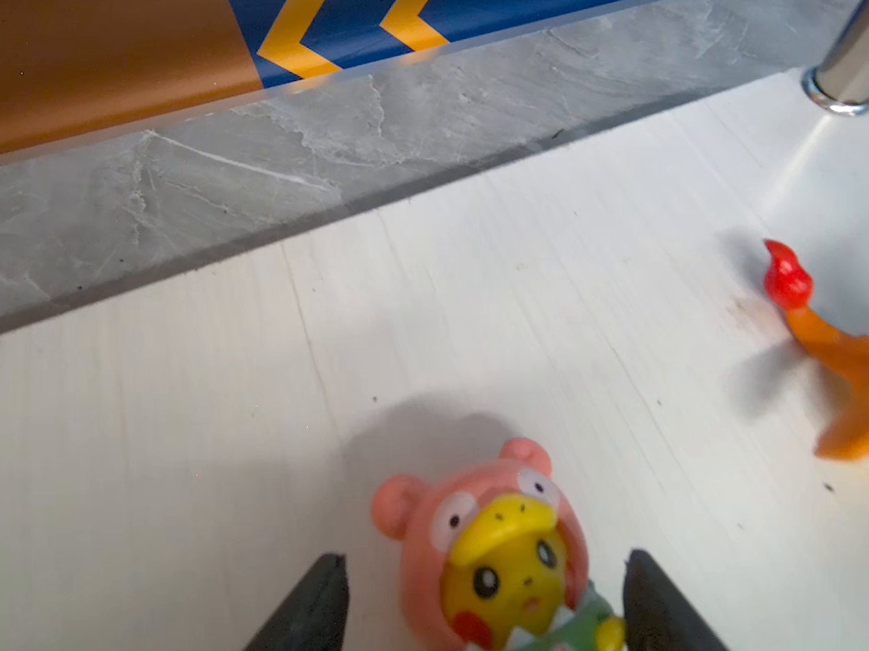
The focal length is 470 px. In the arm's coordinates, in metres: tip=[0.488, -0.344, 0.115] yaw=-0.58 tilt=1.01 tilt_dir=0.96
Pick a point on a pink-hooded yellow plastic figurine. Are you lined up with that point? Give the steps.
Pink-hooded yellow plastic figurine: pixel (506, 575)
Where the gripper would land, going straight down: (481, 581)
Offset right in the image ≈ 0.004 m
Offset up in the image ≈ 0.001 m
Image right, in the arm's axes = (cos(yaw), sin(yaw)) = (cos(-0.58), sin(-0.58)) = (0.836, -0.548)
Image up, in the arm's axes = (-sin(yaw), cos(yaw)) = (0.548, 0.836)
Move = offset right * image right + offset up * image up = 0.004 * (0.836, -0.548) + 0.001 * (0.548, 0.836) = (0.004, -0.001) m
Goal = tip + move = (0.488, -0.344) + (0.004, -0.001) = (0.492, -0.345) m
Distance to move = sqrt(0.004^2 + (-0.001)^2) = 0.004 m
Lined up (within 0.02 m)? 0.004 < 0.02, so yes
